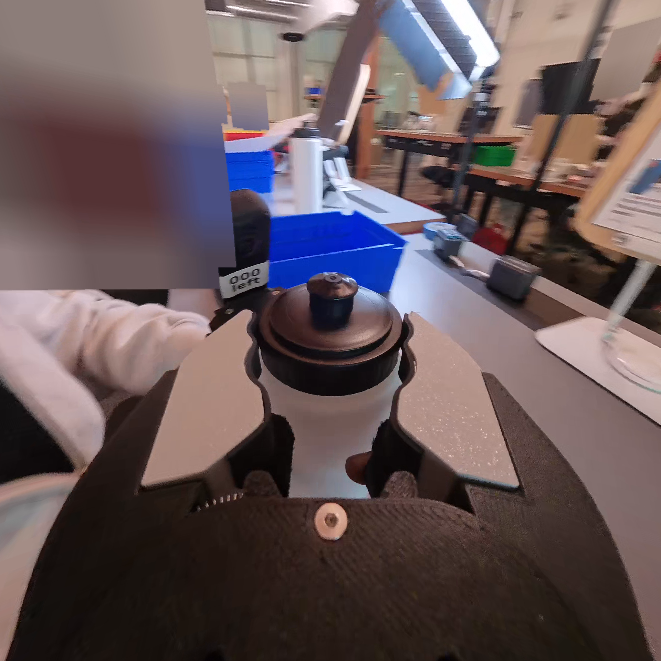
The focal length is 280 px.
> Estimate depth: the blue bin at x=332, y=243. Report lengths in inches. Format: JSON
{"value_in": 25.4}
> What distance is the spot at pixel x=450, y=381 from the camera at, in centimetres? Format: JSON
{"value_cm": 8.6}
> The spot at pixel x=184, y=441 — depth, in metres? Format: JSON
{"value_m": 0.068}
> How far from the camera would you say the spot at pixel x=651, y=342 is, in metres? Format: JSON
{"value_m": 0.440}
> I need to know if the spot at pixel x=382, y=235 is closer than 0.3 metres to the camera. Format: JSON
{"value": false}
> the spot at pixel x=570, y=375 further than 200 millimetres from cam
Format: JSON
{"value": true}
